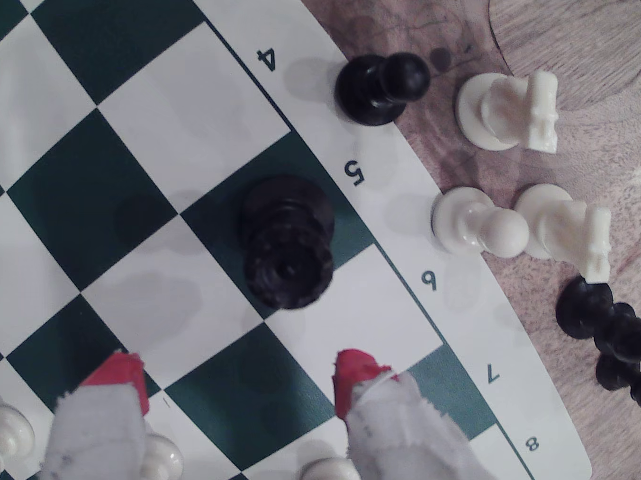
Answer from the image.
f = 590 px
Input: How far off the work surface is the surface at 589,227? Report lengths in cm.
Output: 3.4
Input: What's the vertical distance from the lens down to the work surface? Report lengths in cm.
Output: 15.1
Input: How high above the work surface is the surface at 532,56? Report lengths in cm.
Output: 0.0
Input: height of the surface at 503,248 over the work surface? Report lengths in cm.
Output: 2.9
